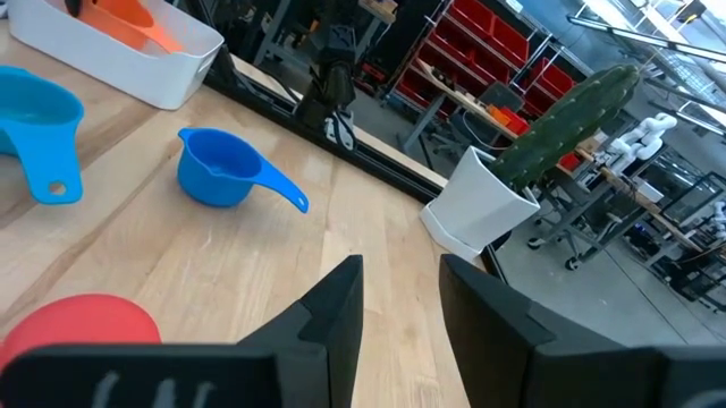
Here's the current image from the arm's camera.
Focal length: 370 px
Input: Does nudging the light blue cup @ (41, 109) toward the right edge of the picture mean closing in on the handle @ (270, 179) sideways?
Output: yes
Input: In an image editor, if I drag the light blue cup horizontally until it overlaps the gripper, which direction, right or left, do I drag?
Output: right
